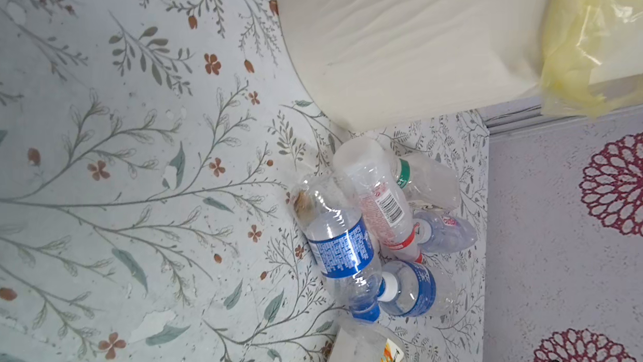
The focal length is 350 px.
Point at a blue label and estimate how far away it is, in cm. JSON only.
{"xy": [344, 254], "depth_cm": 32.3}
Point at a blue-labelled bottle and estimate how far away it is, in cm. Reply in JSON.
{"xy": [326, 211], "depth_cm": 32.3}
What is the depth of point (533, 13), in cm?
22.5
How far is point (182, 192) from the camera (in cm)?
26.1
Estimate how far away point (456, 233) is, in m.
0.516
